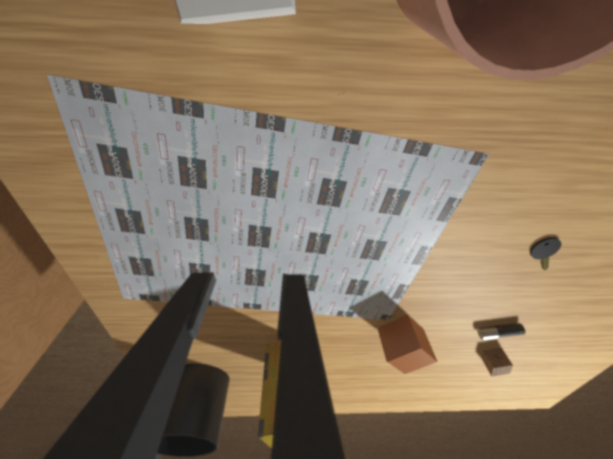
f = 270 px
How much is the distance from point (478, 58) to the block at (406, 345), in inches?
Straight line: 11.1 inches.

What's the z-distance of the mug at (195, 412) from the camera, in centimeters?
32.8 centimeters or so.

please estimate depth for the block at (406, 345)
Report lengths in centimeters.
Roughly 29.8 centimeters from the viewpoint.

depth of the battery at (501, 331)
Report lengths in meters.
0.331 meters or so.

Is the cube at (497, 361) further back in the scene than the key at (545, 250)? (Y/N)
Y

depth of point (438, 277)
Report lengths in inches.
Depth: 11.2 inches.

